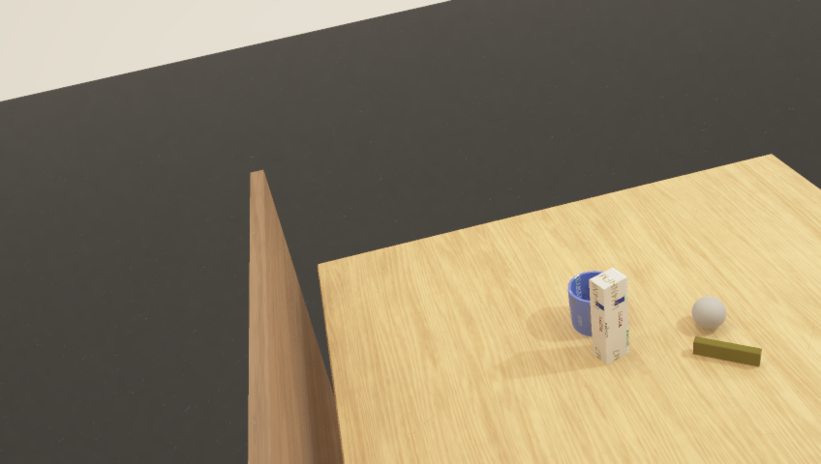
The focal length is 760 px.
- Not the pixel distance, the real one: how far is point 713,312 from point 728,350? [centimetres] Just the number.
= 5.3
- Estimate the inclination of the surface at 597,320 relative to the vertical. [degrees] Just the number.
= 0
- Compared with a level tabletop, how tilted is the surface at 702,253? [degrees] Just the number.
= 0
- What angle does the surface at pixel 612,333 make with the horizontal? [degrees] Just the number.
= 90
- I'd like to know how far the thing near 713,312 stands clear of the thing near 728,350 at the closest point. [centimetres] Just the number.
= 2.7
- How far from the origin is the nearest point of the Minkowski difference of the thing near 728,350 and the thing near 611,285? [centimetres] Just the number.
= 7.3
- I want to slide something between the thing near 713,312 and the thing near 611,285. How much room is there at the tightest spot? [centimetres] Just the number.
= 9.0
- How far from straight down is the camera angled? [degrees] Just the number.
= 58
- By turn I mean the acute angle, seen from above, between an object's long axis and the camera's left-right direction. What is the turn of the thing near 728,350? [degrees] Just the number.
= 28
